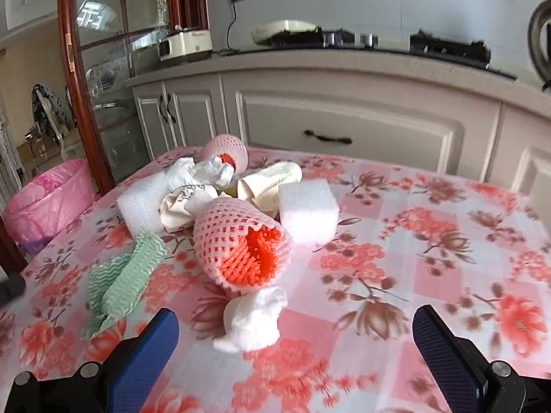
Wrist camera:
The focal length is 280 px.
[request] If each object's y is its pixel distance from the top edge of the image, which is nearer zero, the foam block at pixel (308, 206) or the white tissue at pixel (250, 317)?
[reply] The foam block.
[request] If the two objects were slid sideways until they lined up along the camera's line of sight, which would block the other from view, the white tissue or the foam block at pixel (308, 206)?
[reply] The white tissue.
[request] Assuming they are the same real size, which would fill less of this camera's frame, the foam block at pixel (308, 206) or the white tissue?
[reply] The foam block.
